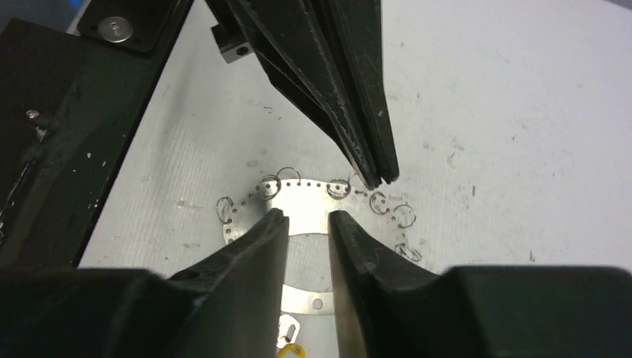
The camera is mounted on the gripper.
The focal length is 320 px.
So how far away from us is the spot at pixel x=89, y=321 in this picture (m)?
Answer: 0.031 m.
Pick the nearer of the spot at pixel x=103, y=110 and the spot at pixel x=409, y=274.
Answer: The spot at pixel x=409, y=274.
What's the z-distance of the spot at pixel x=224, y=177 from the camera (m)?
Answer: 0.298 m.
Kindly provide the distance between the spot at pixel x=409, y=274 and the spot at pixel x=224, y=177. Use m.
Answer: 0.248 m.
